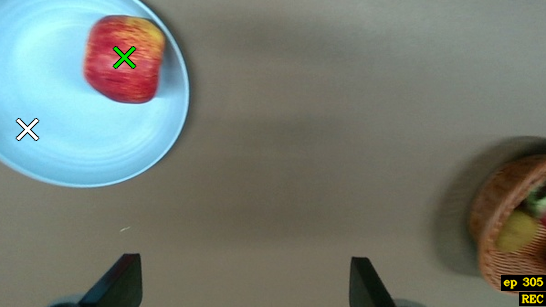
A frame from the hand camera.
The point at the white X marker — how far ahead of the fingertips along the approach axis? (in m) Approximately 0.184 metres
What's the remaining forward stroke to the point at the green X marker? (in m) Approximately 0.123 metres
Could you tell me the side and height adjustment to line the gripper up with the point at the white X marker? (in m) 0.225 metres left; 0.059 metres up
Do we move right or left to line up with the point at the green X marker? Left
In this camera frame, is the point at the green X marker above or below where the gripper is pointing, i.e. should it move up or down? Up
